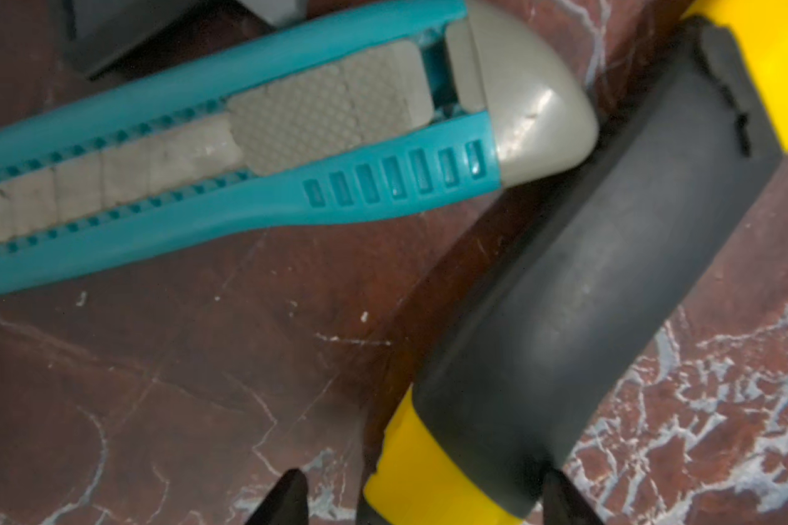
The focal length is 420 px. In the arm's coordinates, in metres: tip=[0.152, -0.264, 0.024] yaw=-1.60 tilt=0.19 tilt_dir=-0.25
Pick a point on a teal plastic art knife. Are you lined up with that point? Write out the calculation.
Teal plastic art knife: at (405, 106)
Spot straight below the gripper: (431, 494)
Error right in the picture ~ -0.004 m
Error up in the picture ~ 0.078 m
Picture right, in the arm's axes = (cos(yaw), sin(yaw)) = (cos(-1.60), sin(-1.60)) = (-0.029, -1.000)
Picture up, in the arm's axes = (-sin(yaw), cos(yaw)) = (1.000, -0.029)
Move = error right * picture right + error up * picture up = -0.004 * (-0.029, -1.000) + 0.078 * (1.000, -0.029) = (0.078, 0.002) m
Target = tip + move = (0.152, -0.264) + (0.078, 0.002) = (0.230, -0.262) m
Distance to move = sqrt(0.078**2 + 0.002**2) = 0.078 m
Lined up (within 0.02 m)? 0.078 >= 0.02, so no
